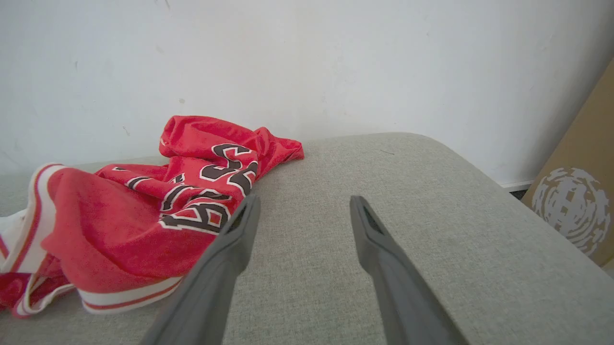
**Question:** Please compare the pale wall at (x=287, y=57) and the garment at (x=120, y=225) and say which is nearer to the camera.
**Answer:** The garment is closer to the camera.

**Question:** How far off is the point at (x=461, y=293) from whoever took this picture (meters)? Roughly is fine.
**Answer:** Somewhere near 0.17 meters.

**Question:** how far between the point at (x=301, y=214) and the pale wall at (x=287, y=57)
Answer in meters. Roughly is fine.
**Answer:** Roughly 0.32 meters in a straight line.

